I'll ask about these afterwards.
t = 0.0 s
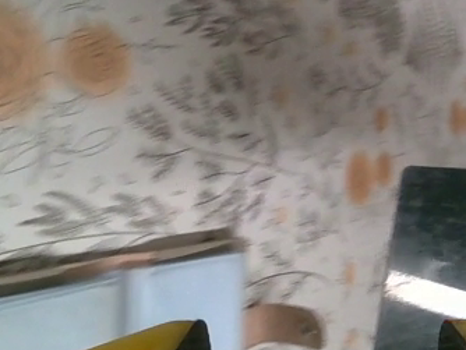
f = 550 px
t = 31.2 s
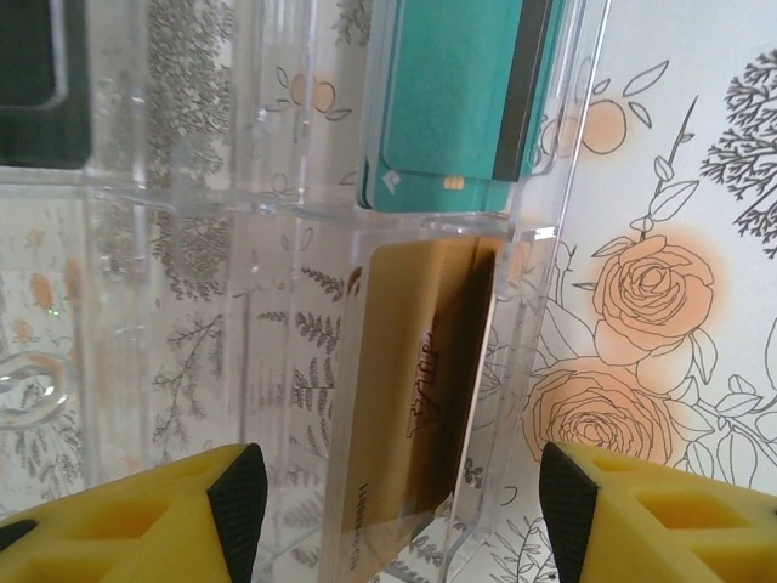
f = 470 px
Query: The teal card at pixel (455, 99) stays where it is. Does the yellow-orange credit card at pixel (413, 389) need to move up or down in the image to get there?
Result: Up
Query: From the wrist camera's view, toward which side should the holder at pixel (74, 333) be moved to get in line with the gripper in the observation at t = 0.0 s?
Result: Right
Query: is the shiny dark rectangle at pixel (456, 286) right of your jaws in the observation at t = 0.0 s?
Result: Yes
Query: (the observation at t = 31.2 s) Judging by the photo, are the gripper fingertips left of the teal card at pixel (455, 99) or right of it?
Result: Left
